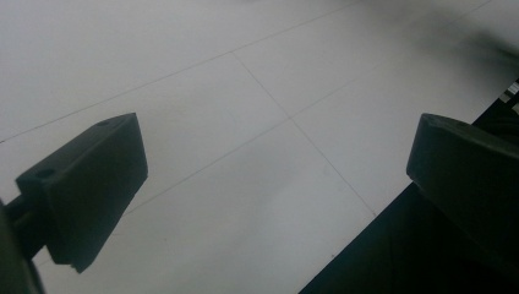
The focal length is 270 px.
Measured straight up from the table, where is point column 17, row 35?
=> ~0.0 cm
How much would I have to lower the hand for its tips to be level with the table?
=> ~10.0 cm
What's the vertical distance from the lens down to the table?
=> ~19.1 cm
